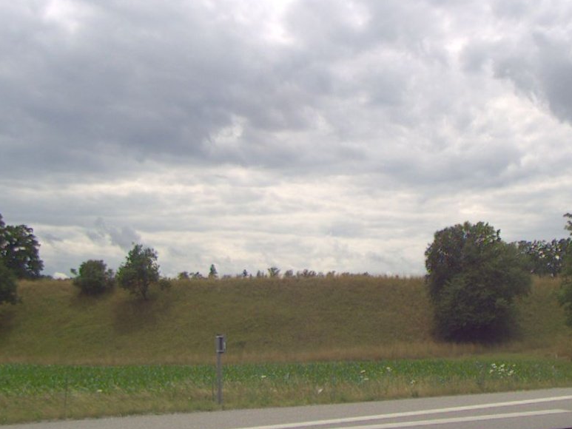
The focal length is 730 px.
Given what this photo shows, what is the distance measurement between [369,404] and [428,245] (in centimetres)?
6750

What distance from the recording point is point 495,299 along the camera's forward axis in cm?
7222

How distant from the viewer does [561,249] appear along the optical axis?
62998mm

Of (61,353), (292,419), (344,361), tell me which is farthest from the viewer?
(61,353)

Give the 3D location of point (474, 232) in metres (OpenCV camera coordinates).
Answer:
(20.49, 1.87, 78.38)

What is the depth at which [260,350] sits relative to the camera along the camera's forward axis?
241 ft

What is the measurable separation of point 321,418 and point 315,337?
2593 inches

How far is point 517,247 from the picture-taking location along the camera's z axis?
250 ft

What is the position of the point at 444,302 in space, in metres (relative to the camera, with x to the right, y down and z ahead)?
(16.07, 8.53, 72.46)

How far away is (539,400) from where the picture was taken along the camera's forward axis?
42.8 ft

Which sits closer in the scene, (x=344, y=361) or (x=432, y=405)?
(x=432, y=405)

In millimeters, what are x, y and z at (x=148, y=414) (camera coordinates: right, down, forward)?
(-2152, 3018, 11293)

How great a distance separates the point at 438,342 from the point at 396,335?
6016mm

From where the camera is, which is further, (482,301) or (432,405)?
(482,301)

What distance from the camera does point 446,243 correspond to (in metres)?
77.4

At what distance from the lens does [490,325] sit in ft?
244

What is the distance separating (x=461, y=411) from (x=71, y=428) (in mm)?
6096

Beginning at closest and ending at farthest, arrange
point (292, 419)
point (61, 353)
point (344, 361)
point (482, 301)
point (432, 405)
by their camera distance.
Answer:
point (292, 419) → point (432, 405) → point (344, 361) → point (482, 301) → point (61, 353)

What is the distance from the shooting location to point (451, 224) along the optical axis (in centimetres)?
7861

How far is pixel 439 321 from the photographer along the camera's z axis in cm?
7393

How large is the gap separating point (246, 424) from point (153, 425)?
132cm

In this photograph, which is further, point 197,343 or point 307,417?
point 197,343

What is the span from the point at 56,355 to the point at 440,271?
4201 cm
